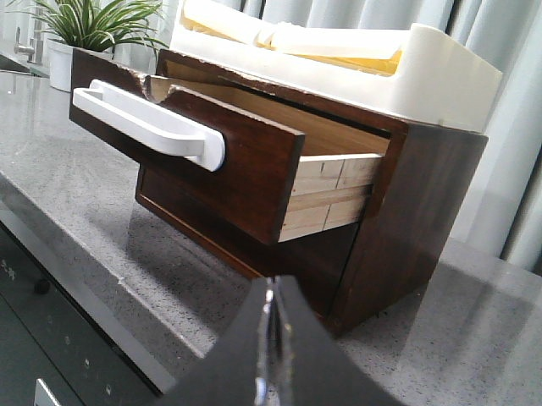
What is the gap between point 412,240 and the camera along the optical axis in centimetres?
45.1

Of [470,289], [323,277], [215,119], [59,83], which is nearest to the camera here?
[215,119]

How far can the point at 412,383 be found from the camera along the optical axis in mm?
360

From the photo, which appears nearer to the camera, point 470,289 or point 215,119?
point 215,119

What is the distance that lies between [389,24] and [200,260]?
712 millimetres

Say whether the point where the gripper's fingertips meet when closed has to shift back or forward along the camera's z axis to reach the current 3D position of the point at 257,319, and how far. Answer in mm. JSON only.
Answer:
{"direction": "back", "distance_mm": 29}

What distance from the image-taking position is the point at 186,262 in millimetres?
460

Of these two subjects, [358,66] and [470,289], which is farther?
[470,289]

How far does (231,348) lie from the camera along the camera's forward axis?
7.8 cm

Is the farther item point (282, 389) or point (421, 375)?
point (421, 375)

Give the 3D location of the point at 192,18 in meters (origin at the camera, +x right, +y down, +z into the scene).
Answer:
(-0.099, -0.214, 0.506)

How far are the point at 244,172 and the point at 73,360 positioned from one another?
1.110 ft

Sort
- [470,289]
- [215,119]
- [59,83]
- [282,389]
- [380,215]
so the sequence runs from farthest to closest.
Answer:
1. [59,83]
2. [470,289]
3. [380,215]
4. [215,119]
5. [282,389]

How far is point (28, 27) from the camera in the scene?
155.1cm

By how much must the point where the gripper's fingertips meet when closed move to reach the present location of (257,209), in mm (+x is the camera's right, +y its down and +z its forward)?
(-12, -21, 169)

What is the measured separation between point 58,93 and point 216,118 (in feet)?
3.500

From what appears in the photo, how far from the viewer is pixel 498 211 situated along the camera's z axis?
0.750 metres

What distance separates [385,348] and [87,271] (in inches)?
12.28

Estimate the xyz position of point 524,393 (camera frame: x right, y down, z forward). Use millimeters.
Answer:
(231, 185, 385)

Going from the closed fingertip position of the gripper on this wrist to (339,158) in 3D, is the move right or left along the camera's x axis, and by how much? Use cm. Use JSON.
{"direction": "right", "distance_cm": 4.7}

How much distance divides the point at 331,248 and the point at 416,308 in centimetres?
17.6

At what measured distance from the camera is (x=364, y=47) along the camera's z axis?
1.185ft

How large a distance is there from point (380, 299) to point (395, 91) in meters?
0.221

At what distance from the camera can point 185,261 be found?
462mm

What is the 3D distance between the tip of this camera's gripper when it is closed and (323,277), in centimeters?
28.5

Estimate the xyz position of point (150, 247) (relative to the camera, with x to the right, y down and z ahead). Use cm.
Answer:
(-14.1, 6.1, 47.4)

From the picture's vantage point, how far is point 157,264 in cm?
44.2
